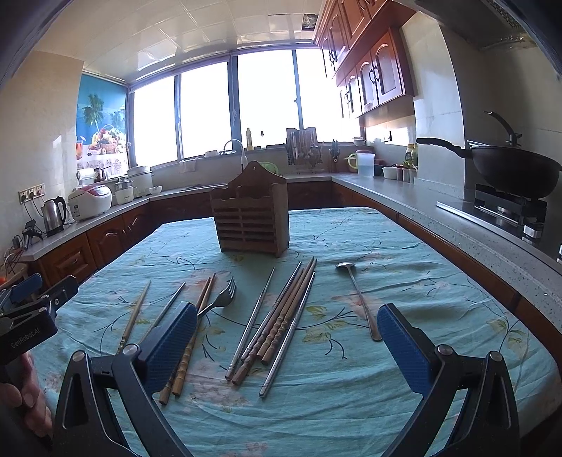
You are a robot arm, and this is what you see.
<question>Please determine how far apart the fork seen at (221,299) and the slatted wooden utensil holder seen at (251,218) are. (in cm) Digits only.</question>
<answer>17</answer>
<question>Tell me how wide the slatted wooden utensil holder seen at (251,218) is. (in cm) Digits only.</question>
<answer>15</answer>
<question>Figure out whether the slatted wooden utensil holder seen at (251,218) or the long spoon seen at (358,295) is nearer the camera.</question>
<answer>long spoon</answer>
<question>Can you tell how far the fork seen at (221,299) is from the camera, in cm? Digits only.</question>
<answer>27</answer>
